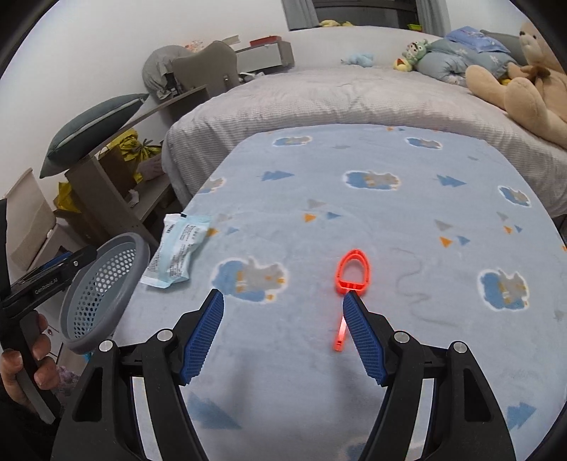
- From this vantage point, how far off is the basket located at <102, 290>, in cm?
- Around 37.2cm
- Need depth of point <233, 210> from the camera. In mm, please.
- Around 317mm
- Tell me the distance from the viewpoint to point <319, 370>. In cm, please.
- Around 15.2cm
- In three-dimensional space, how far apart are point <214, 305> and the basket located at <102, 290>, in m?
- Around 0.488m
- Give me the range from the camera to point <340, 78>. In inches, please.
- Around 27.1in
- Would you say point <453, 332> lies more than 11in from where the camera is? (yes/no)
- No
